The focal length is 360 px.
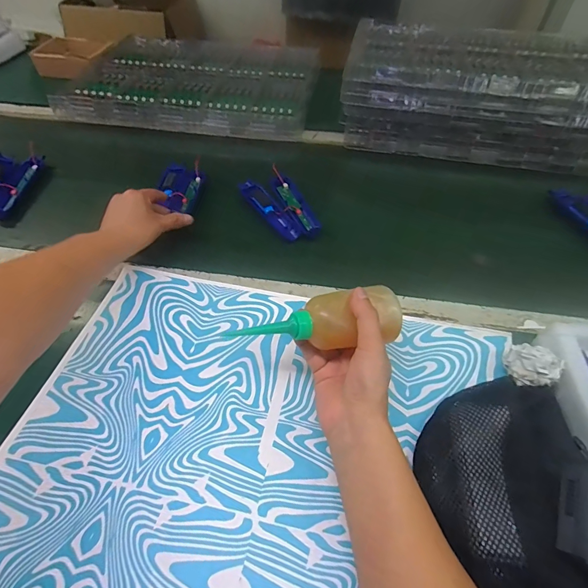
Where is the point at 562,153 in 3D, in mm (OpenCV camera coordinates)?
(519, -271, 701)

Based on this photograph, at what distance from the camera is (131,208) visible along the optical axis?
1.554 feet

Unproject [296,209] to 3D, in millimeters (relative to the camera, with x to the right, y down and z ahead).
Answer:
(5, -145, 622)

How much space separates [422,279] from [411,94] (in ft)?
1.18

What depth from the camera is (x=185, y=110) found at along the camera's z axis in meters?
0.79

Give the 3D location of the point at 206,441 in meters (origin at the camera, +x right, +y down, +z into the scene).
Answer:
(-0.094, 0.157, 0.387)

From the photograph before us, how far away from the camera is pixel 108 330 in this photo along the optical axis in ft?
1.55

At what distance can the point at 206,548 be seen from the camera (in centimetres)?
32.9

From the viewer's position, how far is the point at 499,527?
31.7cm

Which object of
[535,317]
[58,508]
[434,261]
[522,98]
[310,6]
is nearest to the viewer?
[58,508]

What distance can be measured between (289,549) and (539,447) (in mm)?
248

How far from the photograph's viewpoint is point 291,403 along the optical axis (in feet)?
1.36

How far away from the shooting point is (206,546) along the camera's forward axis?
13.00 inches

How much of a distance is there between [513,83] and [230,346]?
663 millimetres

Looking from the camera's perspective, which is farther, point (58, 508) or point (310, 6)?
point (310, 6)

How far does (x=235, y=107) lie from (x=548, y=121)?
619 mm

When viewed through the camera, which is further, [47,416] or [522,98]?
[522,98]

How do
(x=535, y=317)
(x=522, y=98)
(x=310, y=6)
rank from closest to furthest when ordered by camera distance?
1. (x=535, y=317)
2. (x=522, y=98)
3. (x=310, y=6)

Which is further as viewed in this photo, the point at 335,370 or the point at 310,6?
the point at 310,6

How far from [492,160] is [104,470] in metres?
0.83

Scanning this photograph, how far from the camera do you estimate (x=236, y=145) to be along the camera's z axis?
77.6cm

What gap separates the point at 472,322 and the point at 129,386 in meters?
0.44

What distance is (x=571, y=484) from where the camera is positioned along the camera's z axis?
11.97 inches
